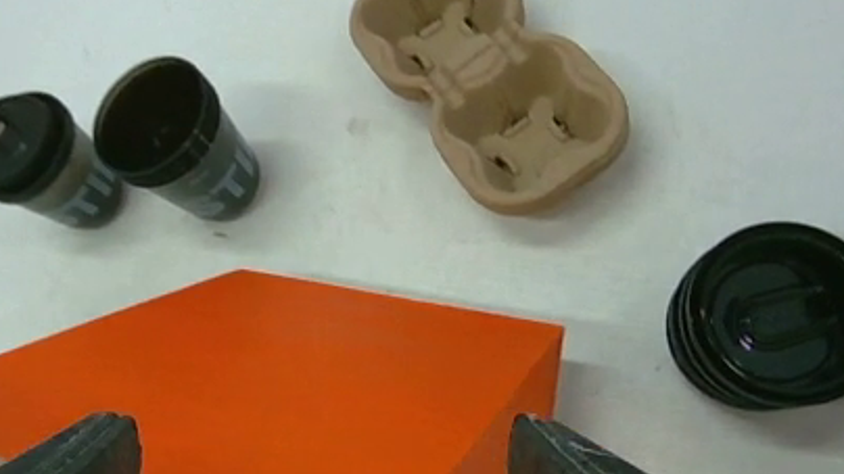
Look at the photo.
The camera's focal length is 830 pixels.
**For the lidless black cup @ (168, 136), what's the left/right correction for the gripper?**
Left: 103 mm.

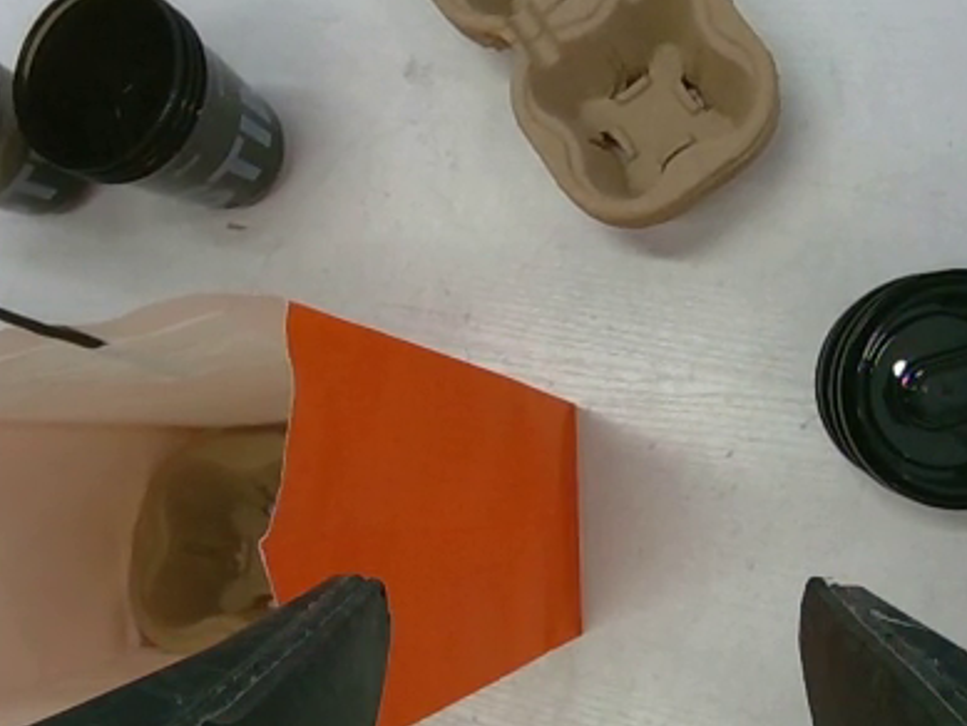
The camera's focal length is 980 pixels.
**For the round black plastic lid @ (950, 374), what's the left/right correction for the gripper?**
Right: 142 mm.

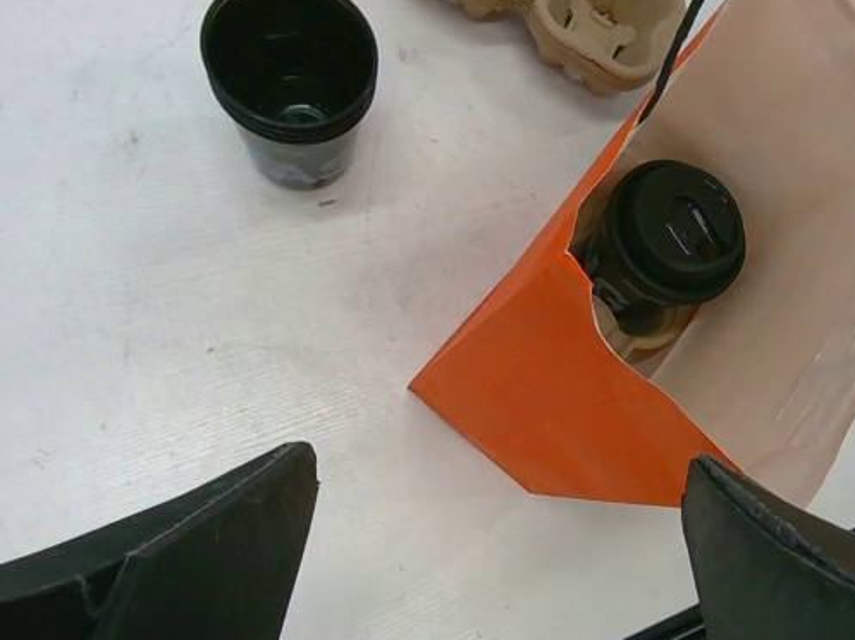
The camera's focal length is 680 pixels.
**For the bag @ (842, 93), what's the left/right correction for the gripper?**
Right: 153 mm.

